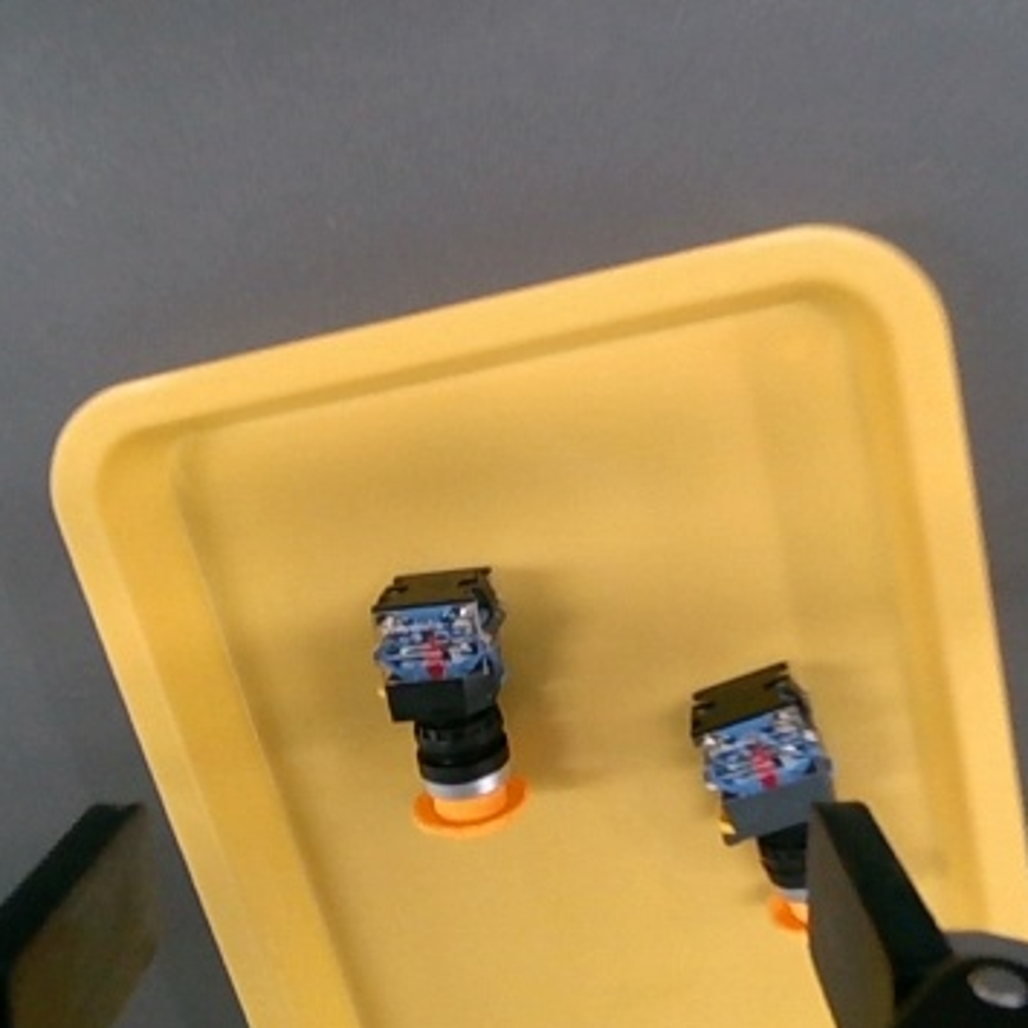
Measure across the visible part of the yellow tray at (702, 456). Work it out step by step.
Physical size ≈ 26.4 cm
Edge pixels: (171, 816), (990, 630)
Size in the image = √((990 - 171)² + (816 - 630)²) = 840 px
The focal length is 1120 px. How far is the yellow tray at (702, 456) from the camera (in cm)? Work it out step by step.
Depth = focal length × physical size / size in the image = 1120 × 26.4 / 840 = 35.2 cm
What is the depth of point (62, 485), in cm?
33.8
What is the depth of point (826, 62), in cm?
30.9
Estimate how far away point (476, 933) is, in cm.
40.1
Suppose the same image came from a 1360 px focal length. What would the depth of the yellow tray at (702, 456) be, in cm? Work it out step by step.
Depth = focal length × physical size / size in the image = 1360 × 26.4 / 840 = 42.7 cm
